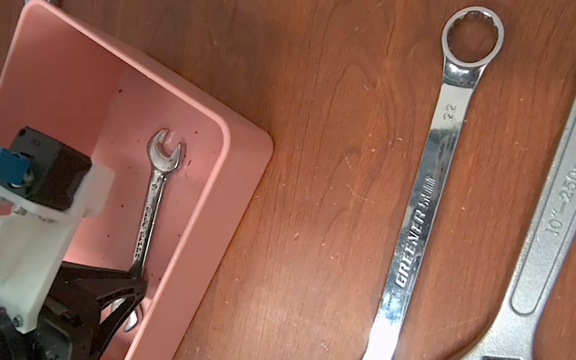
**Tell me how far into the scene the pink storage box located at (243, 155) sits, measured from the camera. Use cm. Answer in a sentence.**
It's roughly 23.7 centimeters from the lens.

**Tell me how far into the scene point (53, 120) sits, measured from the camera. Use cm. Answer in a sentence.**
It's roughly 28.9 centimeters from the lens.

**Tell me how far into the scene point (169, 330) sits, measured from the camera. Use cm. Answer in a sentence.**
It's roughly 28.0 centimeters from the lens.

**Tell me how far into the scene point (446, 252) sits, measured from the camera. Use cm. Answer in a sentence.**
It's roughly 24.4 centimeters from the lens.

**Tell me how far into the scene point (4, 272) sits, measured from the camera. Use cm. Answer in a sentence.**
It's roughly 21.8 centimeters from the lens.

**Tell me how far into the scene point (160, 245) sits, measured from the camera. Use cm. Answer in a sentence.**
It's roughly 32.1 centimeters from the lens.

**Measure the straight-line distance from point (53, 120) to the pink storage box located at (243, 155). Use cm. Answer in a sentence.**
It's about 14.4 centimeters.

